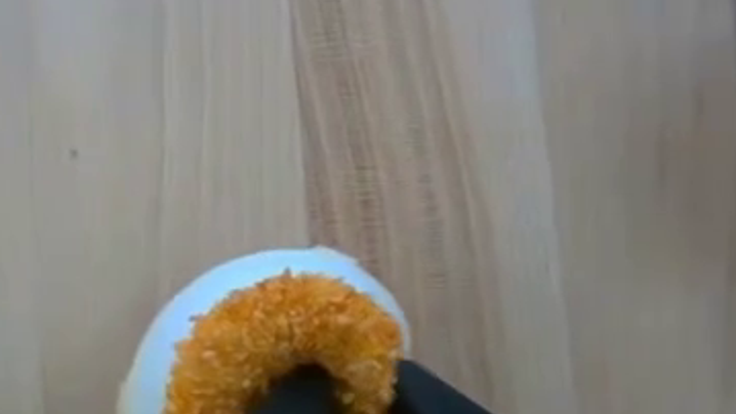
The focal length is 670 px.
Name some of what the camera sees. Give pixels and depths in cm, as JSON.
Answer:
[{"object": "mini donut", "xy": [263, 343], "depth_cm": 8.8}]

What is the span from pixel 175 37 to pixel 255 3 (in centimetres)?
1.5

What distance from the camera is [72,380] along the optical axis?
9.8cm

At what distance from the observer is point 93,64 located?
0.109 m

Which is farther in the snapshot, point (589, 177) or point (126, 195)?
point (589, 177)

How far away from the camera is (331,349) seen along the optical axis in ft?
0.292

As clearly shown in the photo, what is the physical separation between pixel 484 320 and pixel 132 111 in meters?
0.070

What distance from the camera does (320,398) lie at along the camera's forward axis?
8.7 centimetres

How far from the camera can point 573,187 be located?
0.128 m

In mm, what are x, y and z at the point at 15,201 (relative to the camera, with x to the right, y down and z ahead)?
(-57, -1, 101)

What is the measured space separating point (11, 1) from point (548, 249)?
10.2 cm

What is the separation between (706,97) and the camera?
5.48 inches

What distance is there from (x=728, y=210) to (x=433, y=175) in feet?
0.193

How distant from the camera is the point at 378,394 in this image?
0.089 meters

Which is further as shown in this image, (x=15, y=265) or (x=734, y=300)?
(x=734, y=300)

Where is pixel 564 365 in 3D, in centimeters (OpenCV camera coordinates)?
(3.4, 2.8, 12.1)

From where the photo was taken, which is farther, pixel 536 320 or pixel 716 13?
pixel 716 13

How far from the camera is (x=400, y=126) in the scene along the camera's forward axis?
121mm
